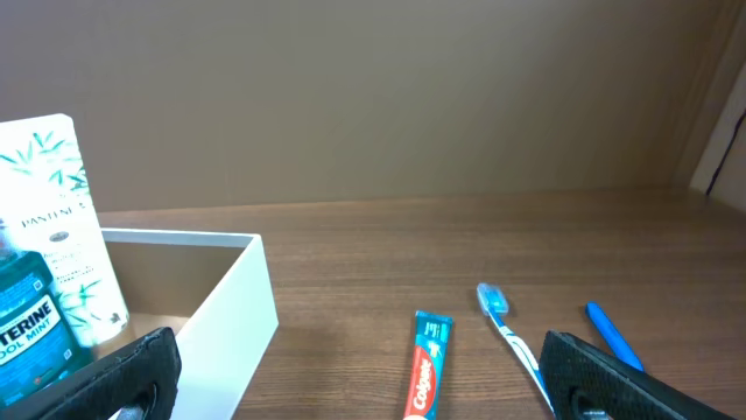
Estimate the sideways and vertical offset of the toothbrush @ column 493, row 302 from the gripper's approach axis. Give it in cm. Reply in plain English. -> To line the gripper up with the toothbrush @ column 493, row 302 in its own frame, it should move 12.1 cm to the right and 16.8 cm down.
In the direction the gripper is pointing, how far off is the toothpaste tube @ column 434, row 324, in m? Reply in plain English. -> Moving straight along its axis, the tool tip reaches the level of the toothpaste tube @ column 434, row 324 after 0.201 m.
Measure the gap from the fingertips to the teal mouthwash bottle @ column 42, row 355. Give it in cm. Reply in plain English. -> From the fingertips, the distance to the teal mouthwash bottle @ column 42, row 355 comes to 29.3 cm.
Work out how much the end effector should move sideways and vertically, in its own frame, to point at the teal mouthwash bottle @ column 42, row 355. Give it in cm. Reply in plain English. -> The in-plane displacement from the gripper axis to the teal mouthwash bottle @ column 42, row 355 amounts to 23.1 cm to the left and 13.2 cm down.
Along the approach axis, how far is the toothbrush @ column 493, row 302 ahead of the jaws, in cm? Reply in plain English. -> Counting only the direction the gripper points, the toothbrush @ column 493, row 302 is ahead of the jaw tips by 22.9 cm.
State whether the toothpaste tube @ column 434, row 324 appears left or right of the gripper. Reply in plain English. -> To grasp the toothpaste tube @ column 434, row 324, the jaws have to slide right.
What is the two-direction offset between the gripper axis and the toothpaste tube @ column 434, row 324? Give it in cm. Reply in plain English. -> In the tool frame, pointing the fingers straight at the toothpaste tube @ column 434, row 324 calls for a shift of 5.8 cm to the right and 17.0 cm down.
